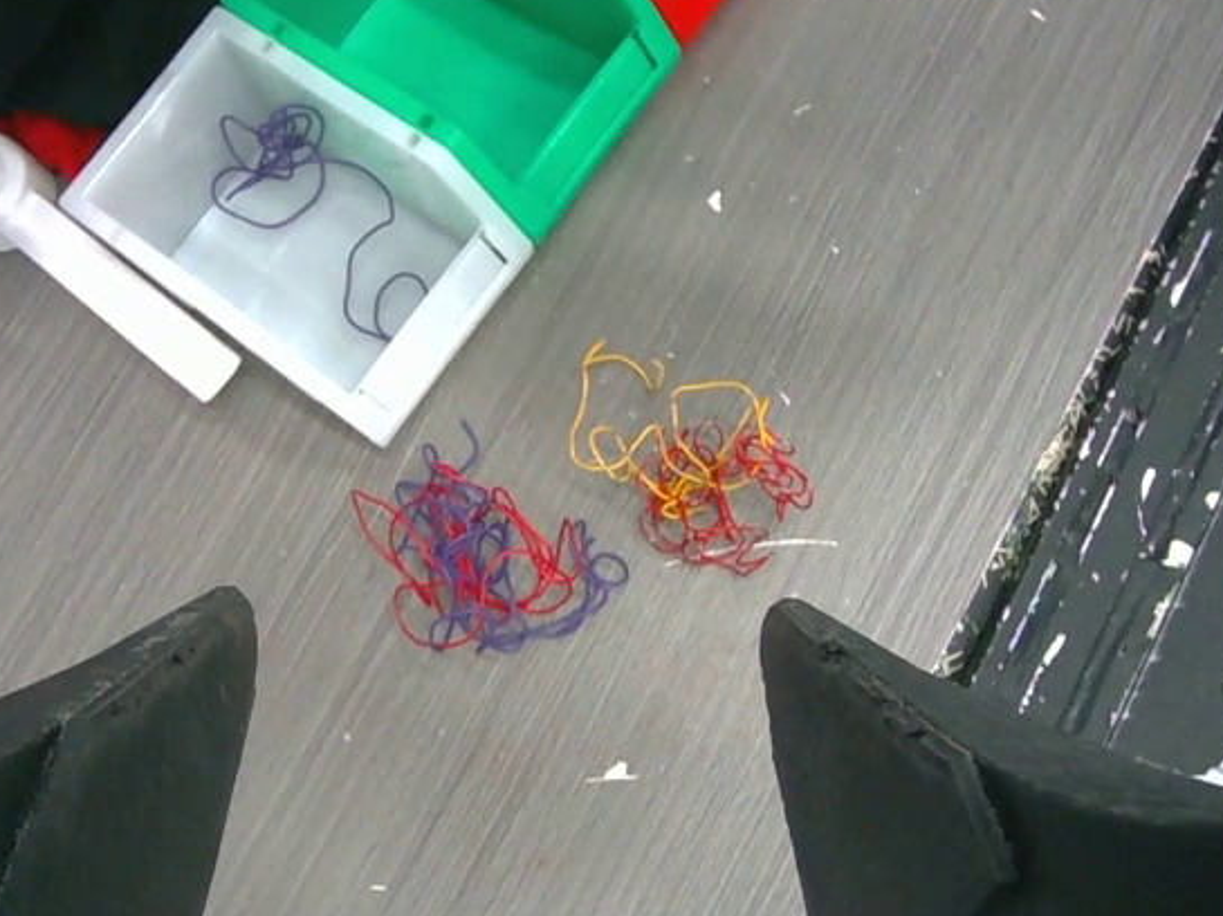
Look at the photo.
If the white plastic bin at (259, 279) swapped spots with whatever lies at the centre of the frame, would the white plastic bin at (259, 279) head left or right?
[A] right
[B] left
A
For the slowest grab of the white plastic bin at (259, 279), should the gripper parked at the right or left edge of the picture be used?
[A] left
[B] right
B
